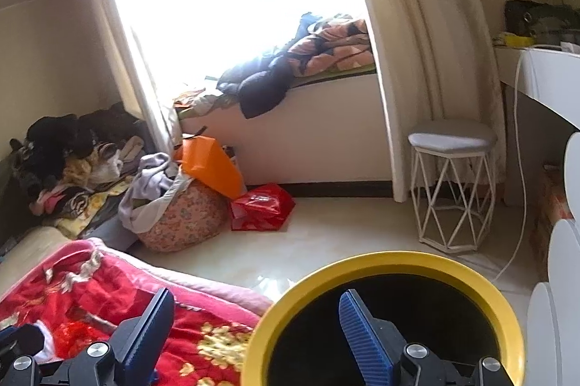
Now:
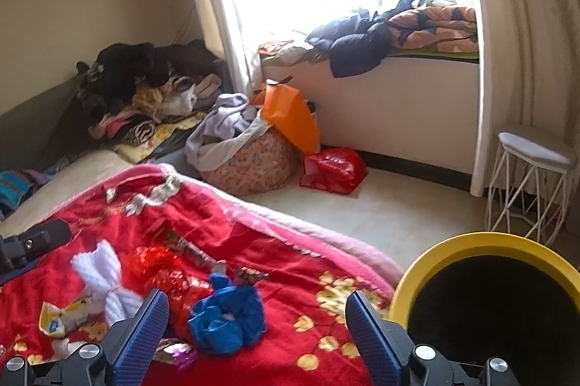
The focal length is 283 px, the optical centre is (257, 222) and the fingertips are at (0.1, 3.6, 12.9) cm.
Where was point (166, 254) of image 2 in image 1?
[80, 326]
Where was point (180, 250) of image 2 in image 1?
[90, 322]
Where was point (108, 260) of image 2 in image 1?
[43, 336]
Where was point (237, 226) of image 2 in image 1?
[139, 293]
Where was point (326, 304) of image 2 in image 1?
[203, 350]
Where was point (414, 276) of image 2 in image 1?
[273, 317]
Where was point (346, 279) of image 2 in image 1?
[223, 327]
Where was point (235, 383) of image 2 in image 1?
out of view
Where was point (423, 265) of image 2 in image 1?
[283, 304]
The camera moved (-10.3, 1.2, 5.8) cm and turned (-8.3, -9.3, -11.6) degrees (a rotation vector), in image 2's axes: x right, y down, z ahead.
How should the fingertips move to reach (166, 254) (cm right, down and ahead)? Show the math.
Match in image 1: (80, 326)
Lens distortion: too large to triangulate
Depth ≈ 30.3 cm
Right of the camera ≈ -10.2 cm
Down from the camera ≈ 3.5 cm
From the fingertips = (right, down, depth) - fingertips = (-10.2, 3.5, 30.3) - (0.1, 3.6, 12.9) = (-10.3, -0.1, 17.4) cm
Is that point where the fingertips would close? no
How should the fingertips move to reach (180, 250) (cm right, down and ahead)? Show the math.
Match in image 1: (90, 322)
Lens distortion: too large to triangulate
Depth ≈ 29.9 cm
Right of the camera ≈ -8.4 cm
Down from the camera ≈ 3.0 cm
From the fingertips = (right, down, depth) - fingertips = (-8.4, 3.0, 29.9) - (0.1, 3.6, 12.9) = (-8.5, -0.6, 17.0) cm
Is that point where the fingertips would close? no
